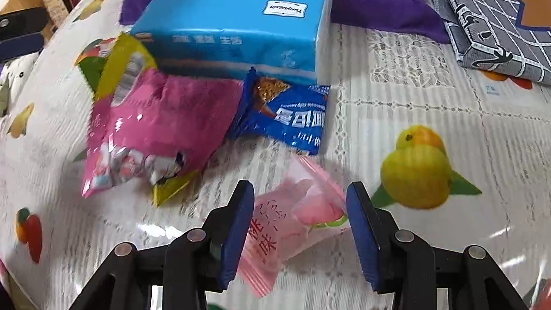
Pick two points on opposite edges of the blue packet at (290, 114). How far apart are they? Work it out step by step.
Physical span ≈ 5.8 cm
Endpoints: (240, 102), (324, 123)
Span in pixels = √((324 - 240)² + (123 - 102)²) = 87 px
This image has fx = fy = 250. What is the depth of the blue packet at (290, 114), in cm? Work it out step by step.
Distance = focal length · physical span / span in pixels = 250 · 5.8 / 87 = 16.7 cm
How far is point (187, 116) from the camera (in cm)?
12.9
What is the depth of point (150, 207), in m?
0.143
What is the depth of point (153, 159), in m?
0.115
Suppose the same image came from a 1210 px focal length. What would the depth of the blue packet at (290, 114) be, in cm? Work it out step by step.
Distance = focal length · physical span / span in pixels = 1210 · 5.8 / 87 = 80.7 cm
